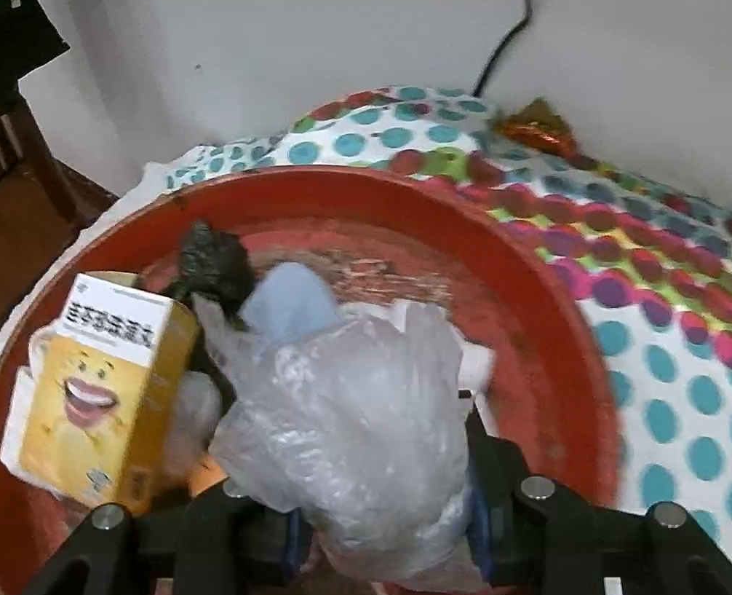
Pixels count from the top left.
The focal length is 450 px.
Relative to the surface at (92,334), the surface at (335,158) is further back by eighteen centimetres.
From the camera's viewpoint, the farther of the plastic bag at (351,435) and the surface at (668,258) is the surface at (668,258).
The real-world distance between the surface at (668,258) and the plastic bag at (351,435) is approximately twenty-eight centimetres.
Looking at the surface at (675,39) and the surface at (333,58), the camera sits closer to the surface at (675,39).
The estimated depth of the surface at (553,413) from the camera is twenty centimetres.
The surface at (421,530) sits eight centimetres from the camera.
